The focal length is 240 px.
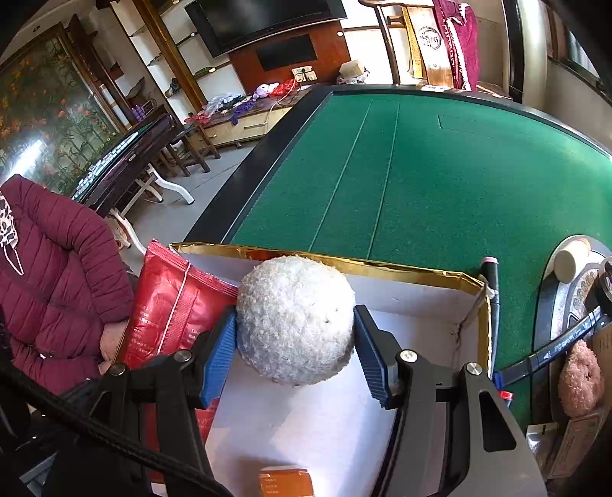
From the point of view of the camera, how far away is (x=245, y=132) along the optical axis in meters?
1.76

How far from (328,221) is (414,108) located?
26.0 cm

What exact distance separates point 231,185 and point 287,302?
0.22 metres

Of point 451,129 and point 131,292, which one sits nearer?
point 451,129

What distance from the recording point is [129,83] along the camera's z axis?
1748 millimetres

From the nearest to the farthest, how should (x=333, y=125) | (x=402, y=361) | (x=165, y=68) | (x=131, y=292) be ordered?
(x=402, y=361) < (x=333, y=125) < (x=131, y=292) < (x=165, y=68)

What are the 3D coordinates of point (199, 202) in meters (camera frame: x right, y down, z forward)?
(-0.705, -0.376, 1.638)

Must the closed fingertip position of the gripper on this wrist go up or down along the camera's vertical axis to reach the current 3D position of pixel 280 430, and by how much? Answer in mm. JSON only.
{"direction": "down", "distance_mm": 70}

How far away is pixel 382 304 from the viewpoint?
5.19 inches

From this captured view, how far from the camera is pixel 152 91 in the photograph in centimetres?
184.6

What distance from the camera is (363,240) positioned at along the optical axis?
0.18m

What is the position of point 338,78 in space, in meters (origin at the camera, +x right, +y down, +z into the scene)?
(0.327, -1.278, 1.365)

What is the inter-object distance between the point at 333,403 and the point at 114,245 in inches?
20.48

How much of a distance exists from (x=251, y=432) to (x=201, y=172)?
7.045ft

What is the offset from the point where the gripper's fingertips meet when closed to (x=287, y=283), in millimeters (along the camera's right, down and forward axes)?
(-4, -24, -31)

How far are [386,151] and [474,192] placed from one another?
108 millimetres

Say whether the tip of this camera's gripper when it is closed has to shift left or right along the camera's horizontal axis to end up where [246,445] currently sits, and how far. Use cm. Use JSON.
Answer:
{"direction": "left", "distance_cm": 3.1}

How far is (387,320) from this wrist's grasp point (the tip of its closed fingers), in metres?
0.06

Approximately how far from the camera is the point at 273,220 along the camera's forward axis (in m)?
0.22

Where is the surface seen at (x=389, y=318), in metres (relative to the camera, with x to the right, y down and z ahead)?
(0.059, 0.040, 0.133)

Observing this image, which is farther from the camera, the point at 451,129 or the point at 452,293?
the point at 451,129

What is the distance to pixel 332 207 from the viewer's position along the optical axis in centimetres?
20.8

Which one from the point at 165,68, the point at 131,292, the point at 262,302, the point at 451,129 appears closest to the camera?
the point at 262,302

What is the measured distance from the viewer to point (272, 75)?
63.82 inches

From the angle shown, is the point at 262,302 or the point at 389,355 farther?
the point at 262,302

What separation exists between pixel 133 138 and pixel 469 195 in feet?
5.37

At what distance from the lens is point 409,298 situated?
0.387 feet
